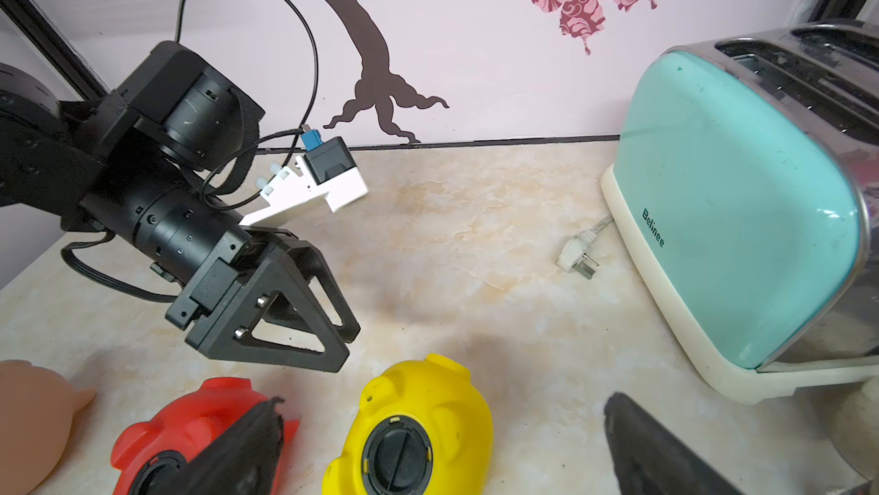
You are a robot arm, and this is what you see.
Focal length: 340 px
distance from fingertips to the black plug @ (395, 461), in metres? That's about 0.147 m.
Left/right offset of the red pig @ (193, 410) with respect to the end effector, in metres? Around 0.187 m left.
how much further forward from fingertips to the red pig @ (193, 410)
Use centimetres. Approx. 10.2 cm.
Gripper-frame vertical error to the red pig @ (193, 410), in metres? Shift 0.139 m down.
